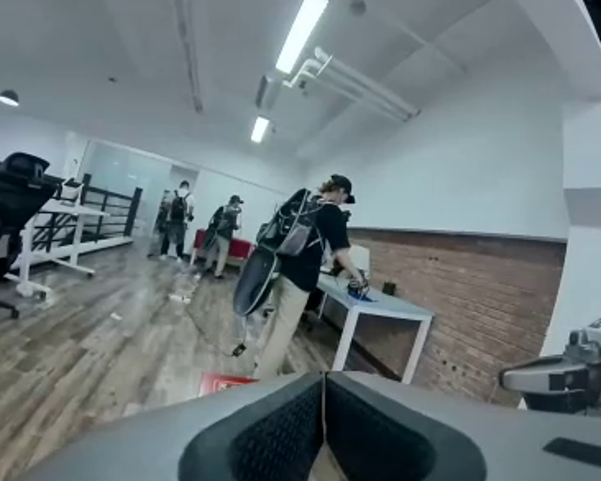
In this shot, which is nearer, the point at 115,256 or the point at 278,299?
the point at 278,299

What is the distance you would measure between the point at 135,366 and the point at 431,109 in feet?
11.049

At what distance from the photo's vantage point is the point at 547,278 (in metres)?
1.046

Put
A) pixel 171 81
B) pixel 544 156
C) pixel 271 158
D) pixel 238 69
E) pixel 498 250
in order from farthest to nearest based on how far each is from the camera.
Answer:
1. pixel 271 158
2. pixel 171 81
3. pixel 238 69
4. pixel 498 250
5. pixel 544 156

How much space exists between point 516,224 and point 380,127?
2414mm

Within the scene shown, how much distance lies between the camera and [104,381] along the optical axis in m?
1.077

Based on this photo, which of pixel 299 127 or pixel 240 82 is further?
pixel 299 127

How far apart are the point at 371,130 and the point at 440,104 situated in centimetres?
132.4

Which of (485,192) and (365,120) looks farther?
(365,120)

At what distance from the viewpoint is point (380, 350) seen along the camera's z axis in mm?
2262

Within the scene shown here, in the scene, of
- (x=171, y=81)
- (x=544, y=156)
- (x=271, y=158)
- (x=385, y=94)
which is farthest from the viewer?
(x=271, y=158)

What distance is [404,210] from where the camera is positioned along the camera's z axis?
233.4 centimetres

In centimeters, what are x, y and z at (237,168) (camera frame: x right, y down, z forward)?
(-144.3, -164.5, 550.6)

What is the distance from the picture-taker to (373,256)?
2825mm

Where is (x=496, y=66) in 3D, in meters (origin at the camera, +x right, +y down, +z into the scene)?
(1.623, -1.509, 1.494)

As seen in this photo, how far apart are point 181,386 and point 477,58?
3.518 metres

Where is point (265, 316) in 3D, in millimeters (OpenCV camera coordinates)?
(-454, 954, 3056)

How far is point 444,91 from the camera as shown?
2.078 metres

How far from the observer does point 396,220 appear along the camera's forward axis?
2430 millimetres

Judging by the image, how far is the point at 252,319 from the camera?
2.856 metres

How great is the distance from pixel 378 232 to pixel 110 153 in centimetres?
564.0

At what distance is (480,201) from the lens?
1537 mm

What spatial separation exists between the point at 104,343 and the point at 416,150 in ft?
10.460
